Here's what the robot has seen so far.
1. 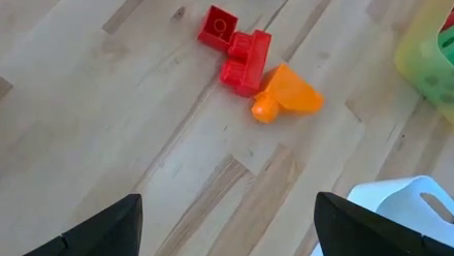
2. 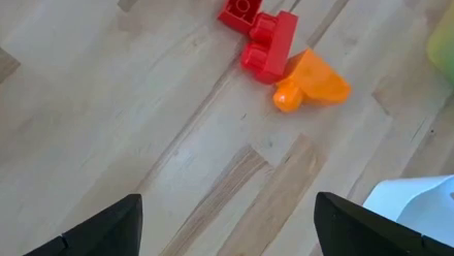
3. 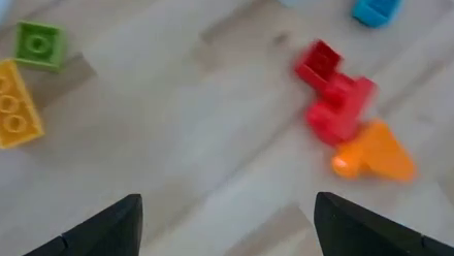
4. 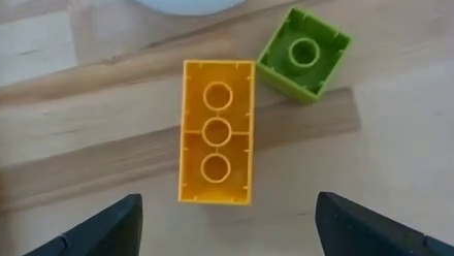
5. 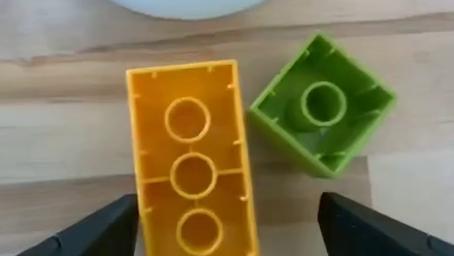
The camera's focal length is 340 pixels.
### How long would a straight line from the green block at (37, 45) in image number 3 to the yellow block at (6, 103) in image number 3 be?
2.0 inches

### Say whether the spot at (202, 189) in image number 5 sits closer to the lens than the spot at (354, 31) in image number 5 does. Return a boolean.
true

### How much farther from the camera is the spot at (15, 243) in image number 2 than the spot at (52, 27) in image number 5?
5.5 inches

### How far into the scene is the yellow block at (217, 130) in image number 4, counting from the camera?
6.0 inches

